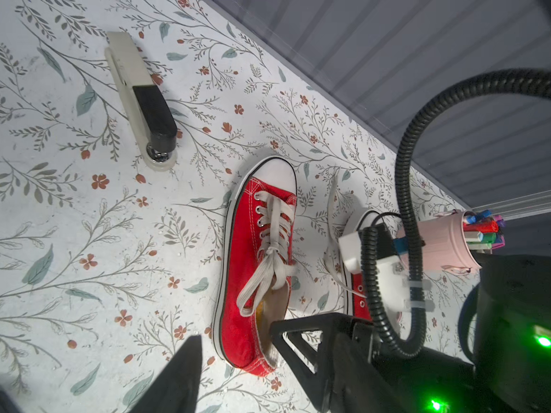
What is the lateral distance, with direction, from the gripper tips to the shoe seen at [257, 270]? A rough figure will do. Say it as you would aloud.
Eight millimetres left.
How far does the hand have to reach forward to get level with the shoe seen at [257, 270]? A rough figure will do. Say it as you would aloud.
One hundred thirty-two millimetres.
